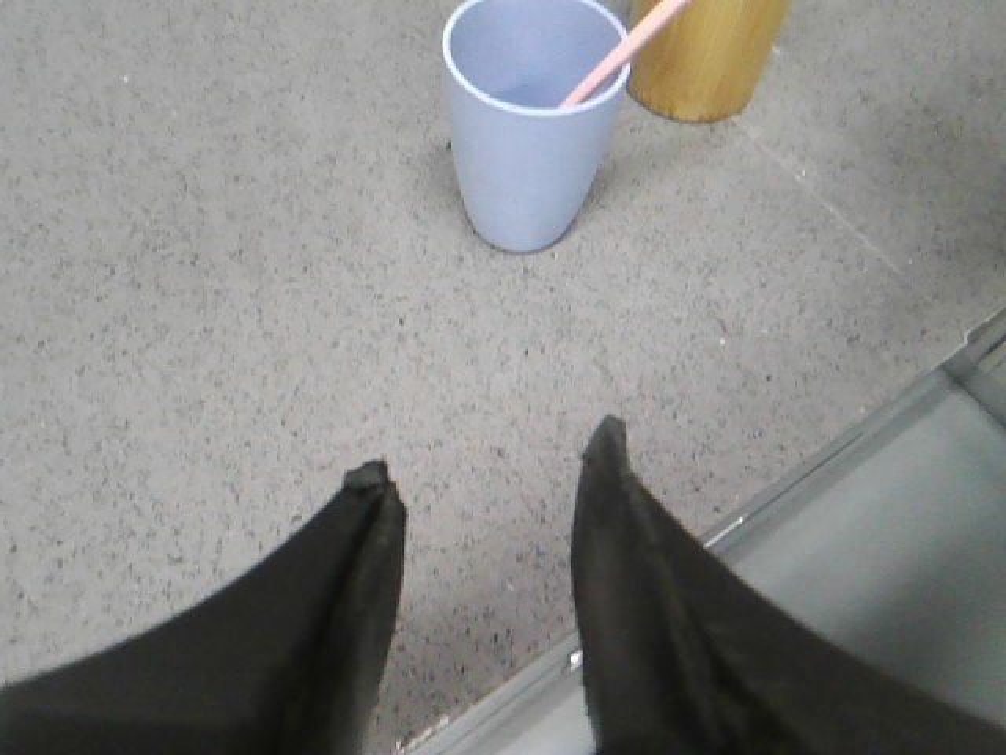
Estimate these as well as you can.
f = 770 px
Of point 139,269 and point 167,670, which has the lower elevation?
Point 139,269 is lower.
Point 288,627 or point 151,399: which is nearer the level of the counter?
It's point 151,399.
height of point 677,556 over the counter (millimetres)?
It's 226 millimetres up.
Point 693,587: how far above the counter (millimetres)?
It's 231 millimetres up.
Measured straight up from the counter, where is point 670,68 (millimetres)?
Its height is 33 millimetres.
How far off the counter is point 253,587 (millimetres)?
Its height is 232 millimetres.
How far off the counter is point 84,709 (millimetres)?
It's 250 millimetres up.
